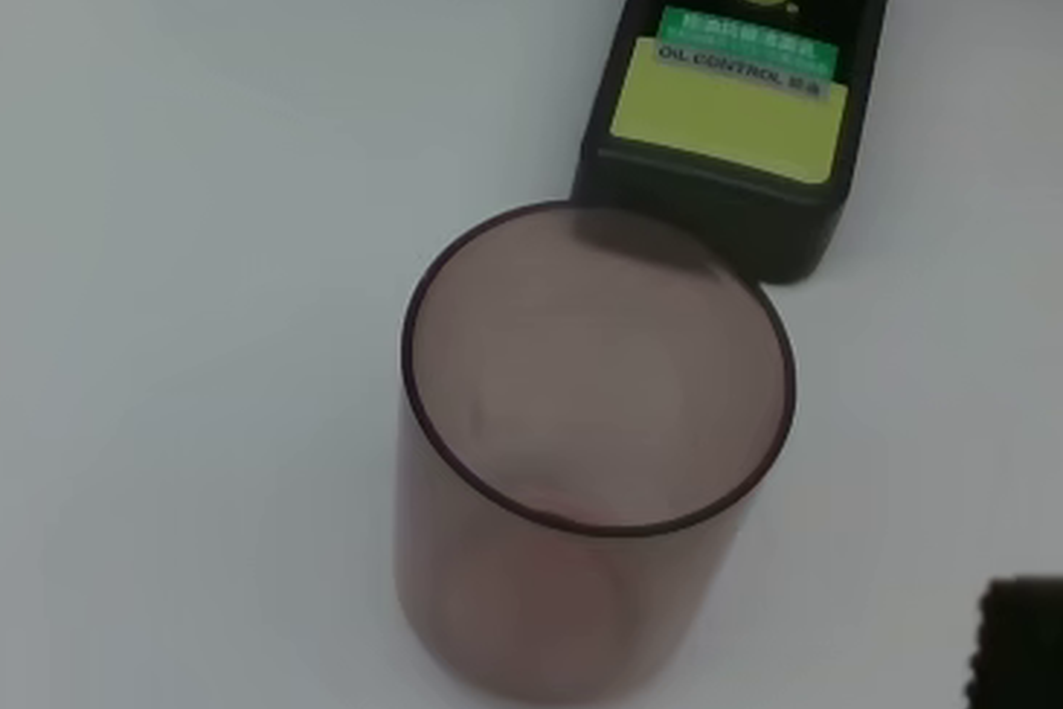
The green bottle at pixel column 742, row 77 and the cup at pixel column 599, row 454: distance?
10.9 centimeters.
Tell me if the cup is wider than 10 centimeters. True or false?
False.
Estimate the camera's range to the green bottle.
43.3 centimeters.
